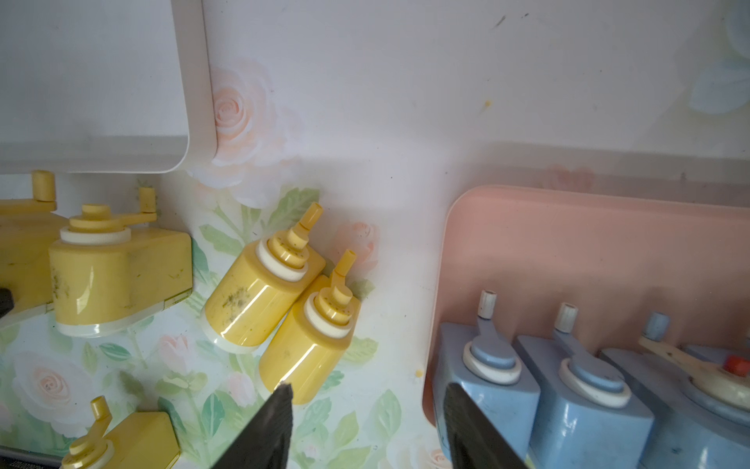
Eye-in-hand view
left shift needed to align gripper with the light blue pencil sharpener at pixel (592, 424)? Reply YES or NO.
Answer: NO
Side offset from my fingertips to the yellow sharpener at pixel (121, 272) in inches? Use a full sentence.
Answer: Measured left/right from the fingertips, the yellow sharpener at pixel (121, 272) sits 7.0 inches to the left.
What forward distance along the approach axis separates the fingertips from the yellow sharpener at pixel (121, 272) in inches? Use a full sentence.
Answer: In the pointing direction, the distance still to close between the jaws and the yellow sharpener at pixel (121, 272) is 3.8 inches.
Where does the light blue pencil sharpener at pixel (592, 424) lie vertically with respect to the gripper's line of approach, according to the wrist camera in inches? Use a full sentence.
Answer: Seen from the wrist camera, the light blue pencil sharpener at pixel (592, 424) sits off the gripper axis vertically, at 2.8 inches down.
